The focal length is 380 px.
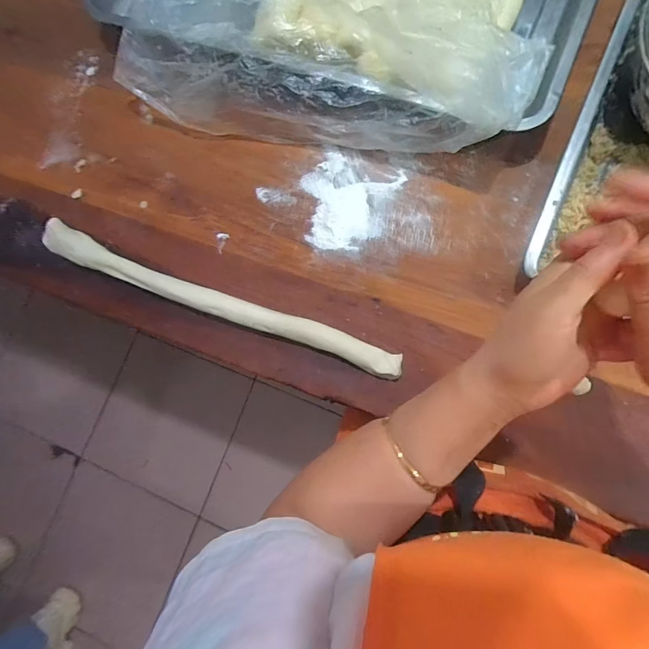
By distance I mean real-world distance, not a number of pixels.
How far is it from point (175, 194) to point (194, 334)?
18.2 centimetres

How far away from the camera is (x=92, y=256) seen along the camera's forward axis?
1.483ft

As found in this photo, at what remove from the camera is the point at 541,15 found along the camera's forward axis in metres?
0.45

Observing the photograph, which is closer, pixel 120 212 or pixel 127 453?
pixel 120 212

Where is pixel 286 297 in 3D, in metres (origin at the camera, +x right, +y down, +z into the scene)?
(-0.044, -0.031, 0.439)

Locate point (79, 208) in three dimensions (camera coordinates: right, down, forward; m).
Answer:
(-0.304, -0.145, 0.473)

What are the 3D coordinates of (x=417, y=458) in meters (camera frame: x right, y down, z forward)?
(0.066, 0.095, 0.271)

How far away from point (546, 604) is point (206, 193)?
480 mm

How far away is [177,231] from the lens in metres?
0.46

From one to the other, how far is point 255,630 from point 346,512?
11.4cm

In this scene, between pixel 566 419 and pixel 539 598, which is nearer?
pixel 539 598

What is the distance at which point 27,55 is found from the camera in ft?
1.66

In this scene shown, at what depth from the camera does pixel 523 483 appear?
34.5cm

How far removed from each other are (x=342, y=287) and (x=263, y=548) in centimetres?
27.3

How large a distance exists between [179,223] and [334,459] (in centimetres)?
34.1

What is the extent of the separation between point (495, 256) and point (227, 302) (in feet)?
0.98

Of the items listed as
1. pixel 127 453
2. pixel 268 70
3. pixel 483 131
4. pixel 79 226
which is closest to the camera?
pixel 483 131

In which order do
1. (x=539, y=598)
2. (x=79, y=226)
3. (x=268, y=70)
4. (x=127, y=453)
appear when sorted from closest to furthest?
(x=539, y=598) < (x=268, y=70) < (x=79, y=226) < (x=127, y=453)

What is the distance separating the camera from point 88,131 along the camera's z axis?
495mm

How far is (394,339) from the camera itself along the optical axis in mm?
417

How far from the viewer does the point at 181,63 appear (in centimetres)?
45.3

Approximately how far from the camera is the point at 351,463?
0.28 m

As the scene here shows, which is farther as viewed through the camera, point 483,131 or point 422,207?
point 422,207
